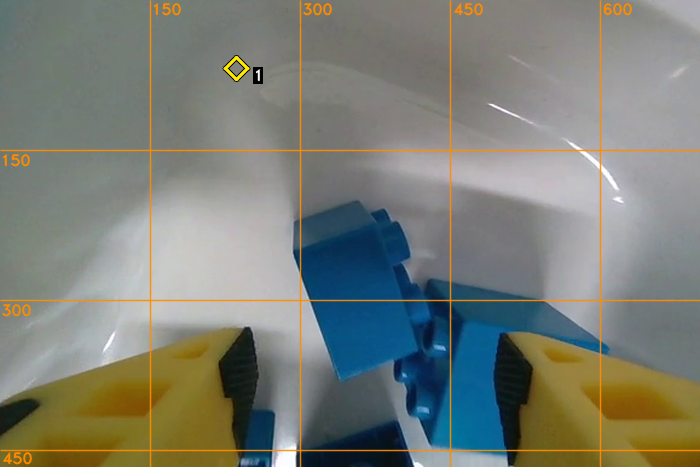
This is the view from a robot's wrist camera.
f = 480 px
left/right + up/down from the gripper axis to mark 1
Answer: Left by 3.5 centimeters, up by 4.5 centimeters
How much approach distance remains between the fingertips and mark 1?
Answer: Approximately 4.9 centimeters
